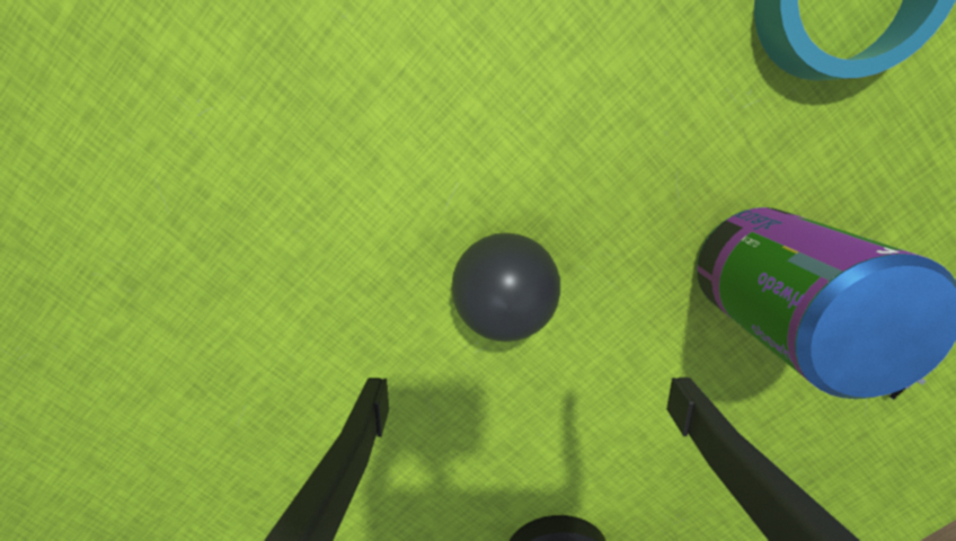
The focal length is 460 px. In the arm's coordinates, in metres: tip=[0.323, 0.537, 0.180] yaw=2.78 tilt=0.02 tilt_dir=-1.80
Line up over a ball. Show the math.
Ball: pixel (505, 287)
Going straight down, the gripper lands at: (512, 306)
Gap right in the image ~ -0.005 m
Gap up in the image ~ 0.010 m
Image right, in the arm's axes = (cos(yaw), sin(yaw)) = (cos(2.78), sin(2.78)) = (-0.935, 0.354)
Image up, in the arm's axes = (-sin(yaw), cos(yaw)) = (-0.354, -0.935)
Move = gap right * image right + gap up * image up = -0.005 * (-0.935, 0.354) + 0.010 * (-0.354, -0.935) = (0.001, -0.011) m
New position = tip + move = (0.323, 0.537) + (0.001, -0.011) = (0.324, 0.526) m
Length of the move = sqrt(0.001**2 + (-0.011)**2) = 0.011 m
Lined up to begin with (within 0.02 m)? 0.011 < 0.02, so yes
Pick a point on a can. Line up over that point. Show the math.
Can: pixel (831, 301)
Going straight down, the gripper lands at: (512, 306)
Gap right in the image ~ 0.136 m
Gap up in the image ~ 0.022 m
Image right, in the arm's axes = (cos(yaw), sin(yaw)) = (cos(2.78), sin(2.78)) = (-0.935, 0.354)
Image up, in the arm's axes = (-sin(yaw), cos(yaw)) = (-0.354, -0.935)
Move = gap right * image right + gap up * image up = 0.136 * (-0.935, 0.354) + 0.022 * (-0.354, -0.935) = (-0.135, 0.028) m
New position = tip + move = (0.323, 0.537) + (-0.135, 0.028) = (0.188, 0.565) m
Length of the move = sqrt((-0.135)**2 + 0.028**2) = 0.138 m
Lined up to begin with (within 0.02 m)? 0.138 >= 0.02, so no
